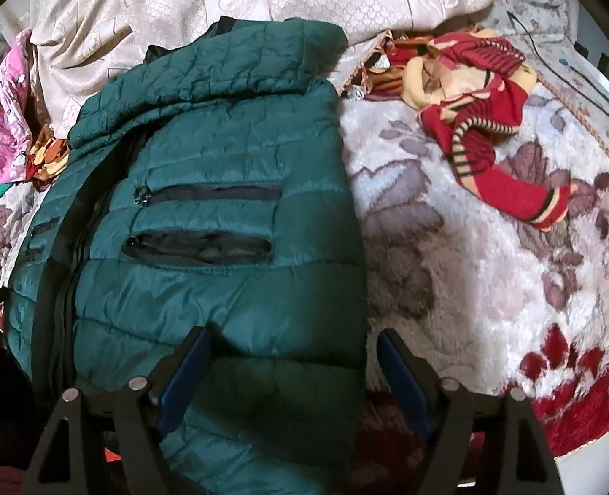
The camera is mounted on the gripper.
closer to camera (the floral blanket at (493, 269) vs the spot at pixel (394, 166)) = The floral blanket at (493, 269)
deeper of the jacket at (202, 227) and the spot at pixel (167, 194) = The spot at pixel (167, 194)
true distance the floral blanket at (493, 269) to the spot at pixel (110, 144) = 46 cm
